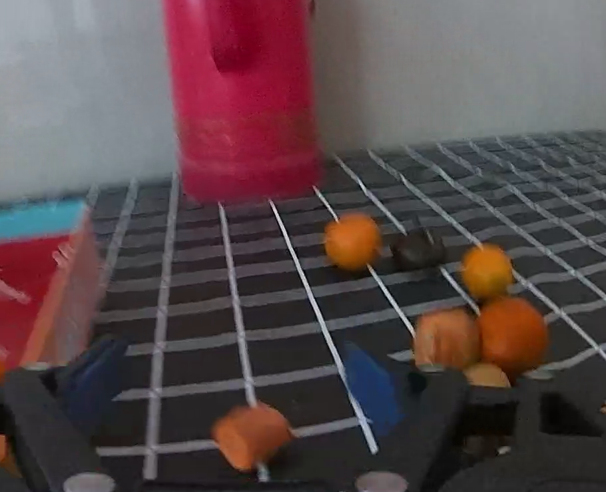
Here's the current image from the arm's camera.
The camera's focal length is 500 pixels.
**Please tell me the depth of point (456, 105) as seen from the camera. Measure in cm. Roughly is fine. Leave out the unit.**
63

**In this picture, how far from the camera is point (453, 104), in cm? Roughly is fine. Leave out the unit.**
62

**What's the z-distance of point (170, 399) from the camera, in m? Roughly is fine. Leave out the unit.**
0.23

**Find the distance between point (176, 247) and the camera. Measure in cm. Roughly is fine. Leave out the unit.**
38

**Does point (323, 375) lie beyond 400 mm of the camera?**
nope

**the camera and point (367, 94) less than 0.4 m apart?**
nope

